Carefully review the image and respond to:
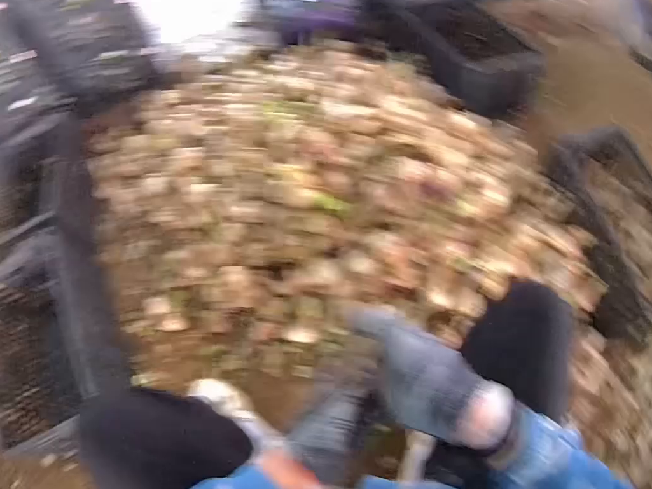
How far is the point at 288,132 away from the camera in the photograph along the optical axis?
734mm

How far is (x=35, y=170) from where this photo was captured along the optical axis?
940 mm

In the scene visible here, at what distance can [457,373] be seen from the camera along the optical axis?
292 millimetres

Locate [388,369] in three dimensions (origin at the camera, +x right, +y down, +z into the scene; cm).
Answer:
(5.3, 10.0, 30.3)

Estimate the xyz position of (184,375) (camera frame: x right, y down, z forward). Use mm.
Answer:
(-314, 298, 807)

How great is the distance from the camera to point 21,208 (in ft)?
2.979

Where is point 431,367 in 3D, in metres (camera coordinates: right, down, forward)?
(0.087, 0.095, 0.294)

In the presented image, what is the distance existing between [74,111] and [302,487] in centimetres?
119.5

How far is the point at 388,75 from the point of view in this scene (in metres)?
0.907

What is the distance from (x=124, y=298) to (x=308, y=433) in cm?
73.9

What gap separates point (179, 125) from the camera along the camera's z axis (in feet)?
3.075

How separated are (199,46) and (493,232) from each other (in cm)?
111.9

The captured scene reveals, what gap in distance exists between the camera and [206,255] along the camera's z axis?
2.730 feet

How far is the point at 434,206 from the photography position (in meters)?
0.727

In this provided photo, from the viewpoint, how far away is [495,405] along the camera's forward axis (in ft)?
0.898
